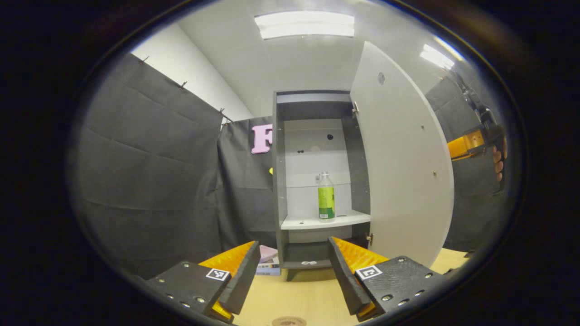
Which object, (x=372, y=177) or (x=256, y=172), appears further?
(x=256, y=172)

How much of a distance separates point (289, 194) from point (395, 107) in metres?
0.65

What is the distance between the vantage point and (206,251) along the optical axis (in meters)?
0.76

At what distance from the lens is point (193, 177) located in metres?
0.89

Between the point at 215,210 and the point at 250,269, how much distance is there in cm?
113.0

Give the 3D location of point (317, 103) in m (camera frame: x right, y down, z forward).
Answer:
(0.133, -0.318, 0.608)

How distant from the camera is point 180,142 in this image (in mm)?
809

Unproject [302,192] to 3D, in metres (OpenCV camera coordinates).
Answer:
(0.072, 0.164, 0.739)

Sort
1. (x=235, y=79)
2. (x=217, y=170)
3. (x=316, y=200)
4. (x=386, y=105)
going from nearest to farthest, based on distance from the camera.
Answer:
1. (x=386, y=105)
2. (x=316, y=200)
3. (x=217, y=170)
4. (x=235, y=79)

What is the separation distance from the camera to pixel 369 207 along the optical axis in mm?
475

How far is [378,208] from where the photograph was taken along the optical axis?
0.40m

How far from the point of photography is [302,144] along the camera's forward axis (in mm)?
804

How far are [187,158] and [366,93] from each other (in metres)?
1.13

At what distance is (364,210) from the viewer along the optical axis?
1.721ft

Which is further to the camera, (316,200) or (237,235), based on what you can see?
(237,235)

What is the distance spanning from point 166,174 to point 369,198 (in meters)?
1.09

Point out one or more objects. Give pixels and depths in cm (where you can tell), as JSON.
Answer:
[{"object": "cabinet door", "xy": [401, 154], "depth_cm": 28.4}, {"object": "bottle", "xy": [326, 202], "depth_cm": 49.5}, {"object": "tabletop", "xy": [299, 296]}, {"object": "coaster", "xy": [289, 321]}, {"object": "pale shelf", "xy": [324, 222], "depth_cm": 49.1}, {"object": "whole cabinet", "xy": [317, 181]}]

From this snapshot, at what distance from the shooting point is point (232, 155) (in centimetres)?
121.9
